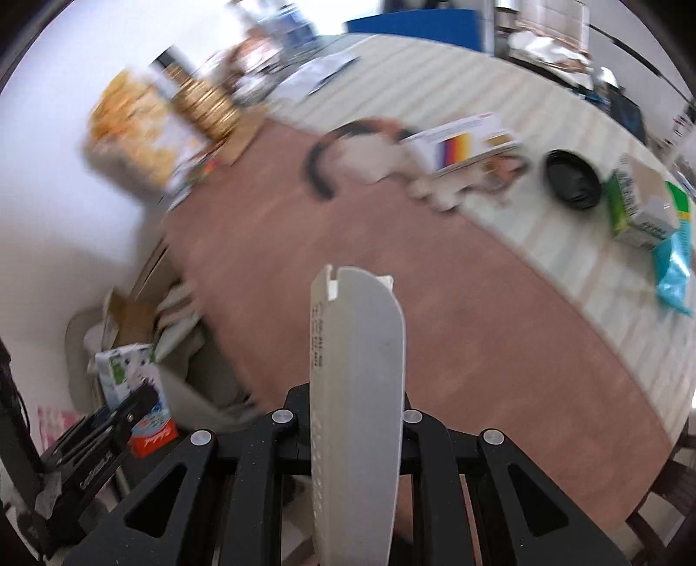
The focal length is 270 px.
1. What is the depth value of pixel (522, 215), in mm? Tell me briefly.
The distance from the camera to pixel (522, 215) is 241 millimetres.
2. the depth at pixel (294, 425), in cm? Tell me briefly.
From the viewpoint of this photo, pixel (294, 425) is 7.7 centimetres away.
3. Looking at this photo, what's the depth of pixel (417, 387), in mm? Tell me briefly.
Along the camera's viewing axis, pixel (417, 387) is 237 millimetres out.
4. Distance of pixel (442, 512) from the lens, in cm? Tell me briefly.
Pixel (442, 512) is at a depth of 4.0 centimetres.
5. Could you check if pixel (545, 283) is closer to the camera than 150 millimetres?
No
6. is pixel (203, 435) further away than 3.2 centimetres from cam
Yes
